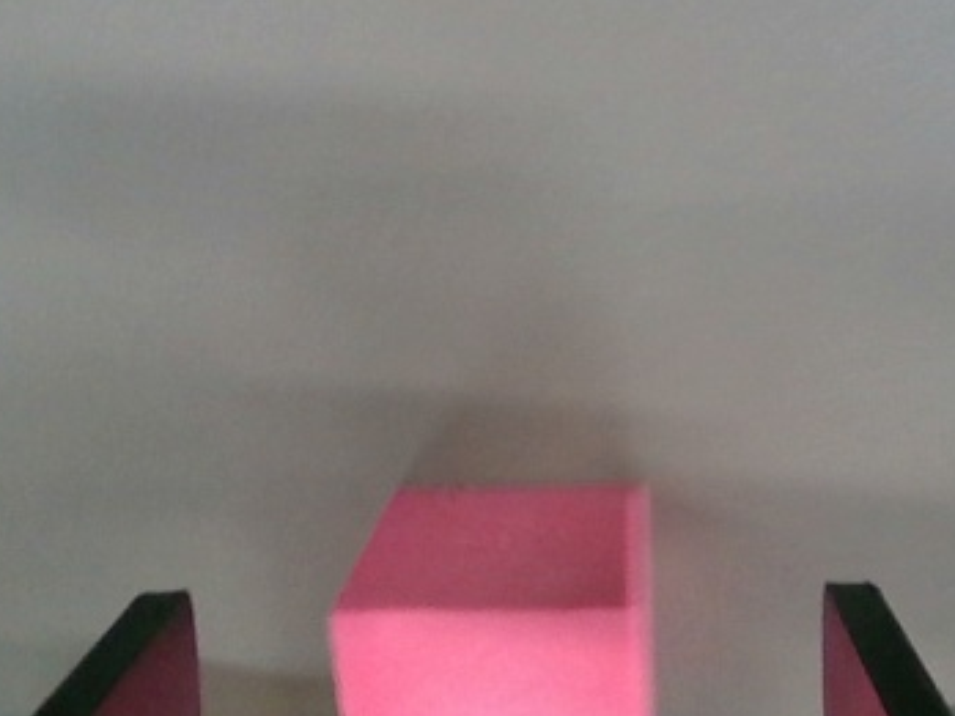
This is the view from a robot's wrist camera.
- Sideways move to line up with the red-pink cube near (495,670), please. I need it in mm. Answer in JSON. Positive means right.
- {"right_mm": -5}
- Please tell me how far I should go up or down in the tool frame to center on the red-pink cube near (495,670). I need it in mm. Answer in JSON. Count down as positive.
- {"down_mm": 33}
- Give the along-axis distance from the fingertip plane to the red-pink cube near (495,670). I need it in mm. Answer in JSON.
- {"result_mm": 39}
